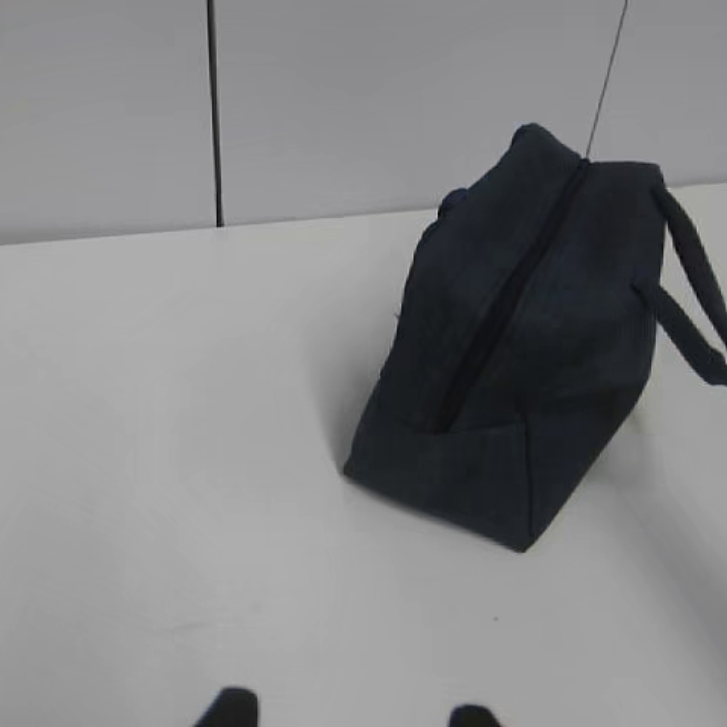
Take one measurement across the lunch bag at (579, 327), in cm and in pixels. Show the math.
Physical size: about 21.7 cm
Opposite edges: (505, 548), (636, 162)
Size in the image = sqrt((636 - 505)^2 + (548 - 162)^2) = 408 px
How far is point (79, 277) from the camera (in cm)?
59.2
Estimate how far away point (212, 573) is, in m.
0.41
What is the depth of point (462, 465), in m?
0.40
